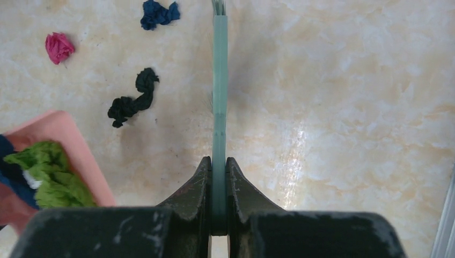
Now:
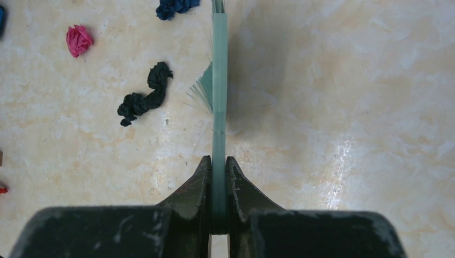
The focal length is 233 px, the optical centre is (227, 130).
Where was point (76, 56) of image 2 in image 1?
[57, 63]
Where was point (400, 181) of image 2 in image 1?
[344, 153]
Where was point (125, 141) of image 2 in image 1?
[116, 141]
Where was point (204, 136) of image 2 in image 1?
[192, 131]
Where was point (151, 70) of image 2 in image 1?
[138, 75]
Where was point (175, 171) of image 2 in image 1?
[167, 163]
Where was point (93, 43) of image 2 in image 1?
[75, 50]
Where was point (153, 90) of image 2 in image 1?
[142, 93]
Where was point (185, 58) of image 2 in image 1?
[170, 64]
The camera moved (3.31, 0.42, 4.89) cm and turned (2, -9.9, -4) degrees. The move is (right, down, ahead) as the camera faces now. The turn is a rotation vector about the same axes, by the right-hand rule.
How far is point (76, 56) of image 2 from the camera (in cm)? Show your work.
In image 1: (57, 63)
Lens distortion: small
With the camera's turn undone = (57, 63) rotated by (-2, 9.9, 4) degrees = (118, 69)
Disparity in x = 118 − 76 = 42 px
Pixels from centre = 118 − 227 = -109 px
Depth = (focal length × move right − pixels from centre × move ahead) / disparity = (233 × 3.31 − (-109) × 4.89) / 42 = (771.23 − (-533.01)) / 42 = 1304.24 / 42 = 31.1 cm
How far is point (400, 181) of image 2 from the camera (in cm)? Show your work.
In image 1: (344, 153)
Lens distortion: small
With the camera's turn undone = (344, 153) rotated by (-2, 9.9, 4) degrees = (398, 175)
Disparity in y = 175 − 181 = -6 px, too small to triangulate
Depth by eye ≈ 21.0 cm
